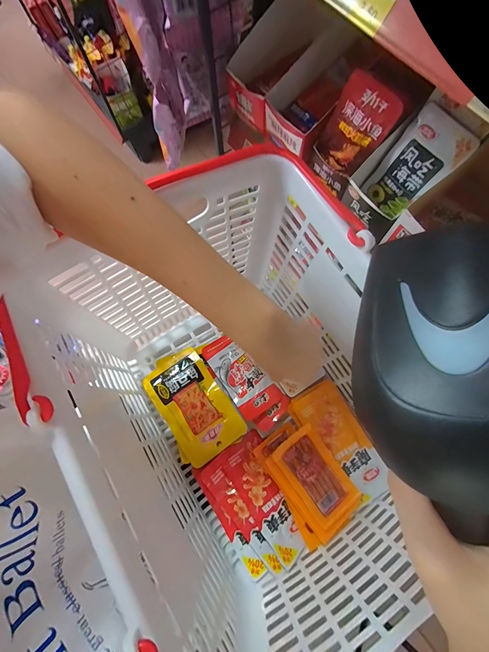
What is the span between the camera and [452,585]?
0.394 feet

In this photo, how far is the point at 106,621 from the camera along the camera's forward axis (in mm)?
241

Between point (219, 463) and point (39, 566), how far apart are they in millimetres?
207

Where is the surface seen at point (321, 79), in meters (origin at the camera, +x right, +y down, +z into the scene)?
(0.107, -0.343, 0.411)

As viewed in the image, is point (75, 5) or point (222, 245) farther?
point (75, 5)

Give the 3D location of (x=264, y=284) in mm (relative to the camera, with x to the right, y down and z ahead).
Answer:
(32, -67, 481)

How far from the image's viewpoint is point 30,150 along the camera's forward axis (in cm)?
18.6

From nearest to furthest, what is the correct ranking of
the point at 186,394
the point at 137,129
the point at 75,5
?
1. the point at 186,394
2. the point at 75,5
3. the point at 137,129

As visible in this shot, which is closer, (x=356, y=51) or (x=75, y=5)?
(x=356, y=51)

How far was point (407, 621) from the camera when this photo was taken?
0.238m

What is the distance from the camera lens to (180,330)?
1.528 ft

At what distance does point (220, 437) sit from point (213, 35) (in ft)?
1.728

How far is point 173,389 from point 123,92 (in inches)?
43.26

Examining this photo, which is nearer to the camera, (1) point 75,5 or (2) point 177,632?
(2) point 177,632

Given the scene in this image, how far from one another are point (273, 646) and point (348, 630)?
0.076m

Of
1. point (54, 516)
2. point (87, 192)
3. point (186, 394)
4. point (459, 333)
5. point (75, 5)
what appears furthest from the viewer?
point (75, 5)

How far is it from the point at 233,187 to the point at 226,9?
0.826 feet

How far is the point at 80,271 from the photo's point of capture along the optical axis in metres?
0.291

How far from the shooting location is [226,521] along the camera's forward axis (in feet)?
1.258

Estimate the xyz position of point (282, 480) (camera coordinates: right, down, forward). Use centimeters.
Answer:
(4.9, 19.8, 38.1)

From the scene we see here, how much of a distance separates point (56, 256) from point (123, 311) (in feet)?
0.414

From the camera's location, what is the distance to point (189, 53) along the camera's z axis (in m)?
0.421

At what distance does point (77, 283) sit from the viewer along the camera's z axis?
0.300 m
